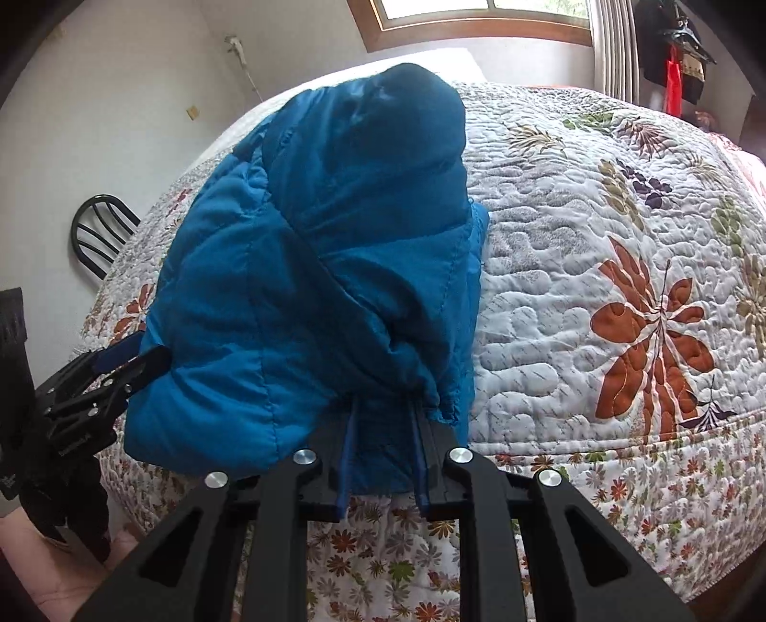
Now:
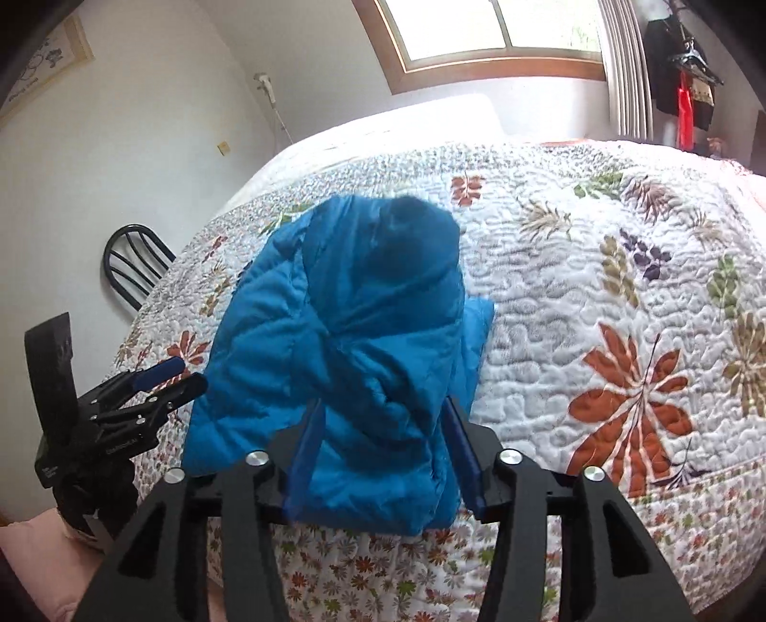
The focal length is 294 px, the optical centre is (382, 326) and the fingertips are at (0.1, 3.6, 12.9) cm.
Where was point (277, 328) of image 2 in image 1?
[229, 236]
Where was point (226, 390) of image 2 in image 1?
[176, 327]
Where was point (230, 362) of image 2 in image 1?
[179, 292]
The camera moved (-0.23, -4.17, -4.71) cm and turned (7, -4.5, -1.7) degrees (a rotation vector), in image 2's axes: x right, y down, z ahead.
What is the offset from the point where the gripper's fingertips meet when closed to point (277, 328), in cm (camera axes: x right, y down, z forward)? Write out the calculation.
Same point in image 1: (229, 236)
Lens distortion: too large to triangulate
Estimated depth ≈ 19.9 cm
Right of the camera ≈ -7.5 cm
Down from the camera ≈ 0.2 cm
From the fingertips = (right, down, depth) − fingertips = (-7.5, 0.2, 19.9) − (0.1, 3.6, 12.9) = (-7.6, -3.4, 7.0) cm
Would the fingertips close on that exact spot? no
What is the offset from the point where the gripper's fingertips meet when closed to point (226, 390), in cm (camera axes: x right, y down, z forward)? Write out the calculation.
Same point in image 1: (176, 327)
Lens distortion: too large to triangulate
Estimated depth ≈ 19.2 cm
Right of the camera ≈ -11.6 cm
Down from the camera ≈ 4.7 cm
From the fingertips = (right, down, depth) − fingertips = (-11.6, 4.7, 19.2) − (0.1, 3.6, 12.9) = (-11.7, 1.1, 6.3) cm
Would the fingertips close on that exact spot? no
